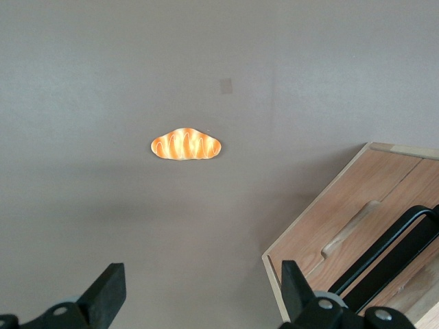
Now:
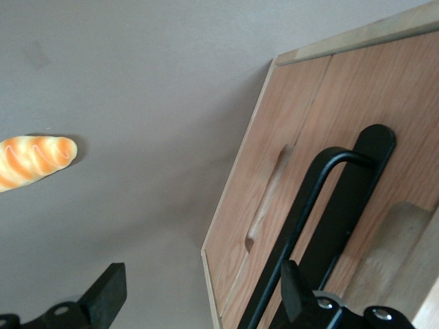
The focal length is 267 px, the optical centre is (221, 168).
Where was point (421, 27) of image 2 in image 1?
out of view
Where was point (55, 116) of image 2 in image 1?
[217, 125]
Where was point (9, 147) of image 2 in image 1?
[187, 134]
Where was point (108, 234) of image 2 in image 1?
[206, 215]
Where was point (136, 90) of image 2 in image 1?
[273, 128]
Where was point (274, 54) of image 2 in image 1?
[369, 140]
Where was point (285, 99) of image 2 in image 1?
[376, 172]
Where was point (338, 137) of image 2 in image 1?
[418, 204]
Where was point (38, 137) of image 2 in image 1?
[203, 134]
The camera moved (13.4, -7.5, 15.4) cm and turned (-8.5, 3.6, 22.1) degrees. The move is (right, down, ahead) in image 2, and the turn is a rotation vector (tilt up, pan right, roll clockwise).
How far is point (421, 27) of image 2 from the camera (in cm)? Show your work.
Match in image 1: out of view, so can't triangulate
Estimated depth ≈ 15.0 cm
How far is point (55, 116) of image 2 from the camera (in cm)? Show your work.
Match in image 1: (217, 125)
Lens distortion: small
Without the rotation = (217, 125) rotated by (8.5, -3.6, -22.1) degrees = (176, 92)
Shift in x = 176 - 55 = 121 px
Pixels from centre = 176 - 221 = -45 px
Depth = (focal length * move right - pixels from centre * move ahead) / shift = (267 * 13.4 - (-45) * 15.4) / 121 = (3577.8 - (-693)) / 121 = 4270.8 / 121 = 35.3 cm
